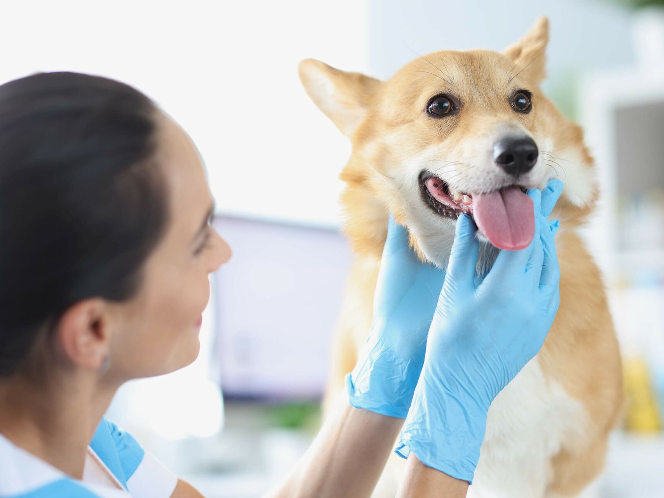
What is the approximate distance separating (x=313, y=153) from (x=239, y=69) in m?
0.48

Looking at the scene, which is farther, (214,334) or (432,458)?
(214,334)

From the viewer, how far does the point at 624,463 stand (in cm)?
204

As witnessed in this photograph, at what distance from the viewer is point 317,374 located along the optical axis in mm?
2363

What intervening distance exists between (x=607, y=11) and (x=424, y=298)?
2.23 m

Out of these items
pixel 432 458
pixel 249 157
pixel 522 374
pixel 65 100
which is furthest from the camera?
pixel 249 157

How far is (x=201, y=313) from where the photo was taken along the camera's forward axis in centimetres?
71

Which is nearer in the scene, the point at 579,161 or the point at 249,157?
the point at 579,161

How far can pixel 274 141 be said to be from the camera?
272 cm

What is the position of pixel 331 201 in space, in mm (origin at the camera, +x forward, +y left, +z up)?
(2813, 4, 214)

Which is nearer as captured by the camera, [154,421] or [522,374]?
[522,374]

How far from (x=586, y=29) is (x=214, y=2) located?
1594mm

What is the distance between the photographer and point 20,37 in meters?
2.14

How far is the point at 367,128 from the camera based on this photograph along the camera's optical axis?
113 centimetres

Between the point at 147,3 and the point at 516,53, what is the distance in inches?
71.8

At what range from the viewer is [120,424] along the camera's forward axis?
2168mm

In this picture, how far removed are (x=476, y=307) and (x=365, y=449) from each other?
27cm

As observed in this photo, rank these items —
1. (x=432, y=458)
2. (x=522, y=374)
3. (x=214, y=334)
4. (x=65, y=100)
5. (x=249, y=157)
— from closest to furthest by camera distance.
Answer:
(x=65, y=100) < (x=432, y=458) < (x=522, y=374) < (x=214, y=334) < (x=249, y=157)

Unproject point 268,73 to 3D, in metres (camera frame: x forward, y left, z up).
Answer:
(2.73, 0.28, 0.78)

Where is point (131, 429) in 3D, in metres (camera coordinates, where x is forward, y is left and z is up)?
(2.14, 0.70, -0.63)

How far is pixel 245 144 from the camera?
8.71 ft

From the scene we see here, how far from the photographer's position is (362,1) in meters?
2.96

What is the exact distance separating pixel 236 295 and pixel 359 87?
121 cm
